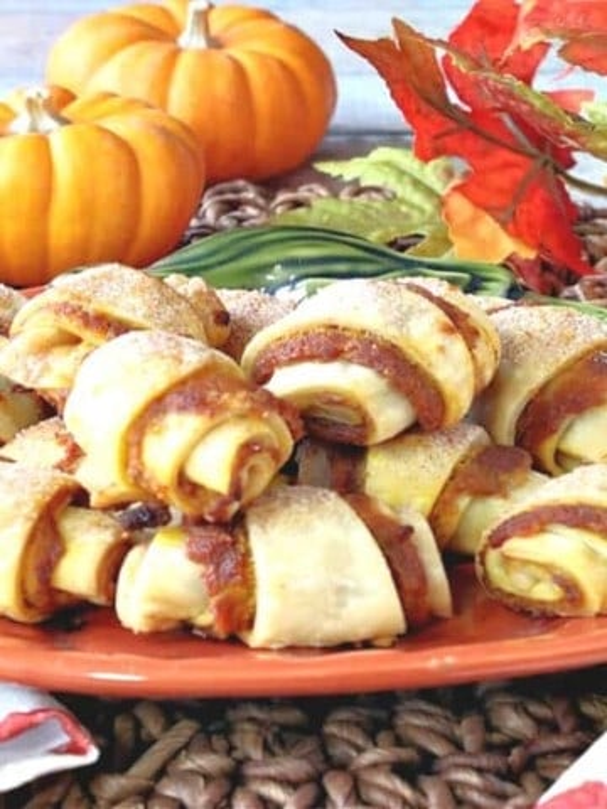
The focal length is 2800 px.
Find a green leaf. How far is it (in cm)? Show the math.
Pixel: (383, 213)
Edge pixels: (272, 218), (440, 196)
Span in pixels = √((440 − 272)² + (218 − 196)²) = 169 px
True span ≈ 4.6 cm
Depth = focal length × true span / span in pixels = 2800 × 4.6 / 169 = 76.2 cm
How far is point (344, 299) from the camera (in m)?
0.559
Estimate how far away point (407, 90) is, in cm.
69.9
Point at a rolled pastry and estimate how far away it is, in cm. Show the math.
Pixel: (285, 573)
Edge pixels: (120, 583), (440, 567)
Span in pixels = √((440 − 120)² + (583 − 567)²) = 320 px
True span ≈ 6.1 cm
Depth = focal length × true span / span in pixels = 2800 × 6.1 / 320 = 53.4 cm
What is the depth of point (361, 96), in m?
0.938
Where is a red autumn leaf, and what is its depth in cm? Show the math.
Pixel: (488, 132)
Edge pixels: (397, 21), (589, 270)
Span in pixels = √((589 − 397)² + (270 − 21)²) = 314 px
True span ≈ 8.0 cm
Depth = focal length × true span / span in pixels = 2800 × 8.0 / 314 = 71.3 cm
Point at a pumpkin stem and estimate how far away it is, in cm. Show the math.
Pixel: (36, 115)
Edge pixels: (9, 132), (51, 105)
Span in pixels = √((51 − 9)² + (132 − 105)²) = 50 px
True span ≈ 1.4 cm
Depth = focal length × true span / span in pixels = 2800 × 1.4 / 50 = 78.4 cm
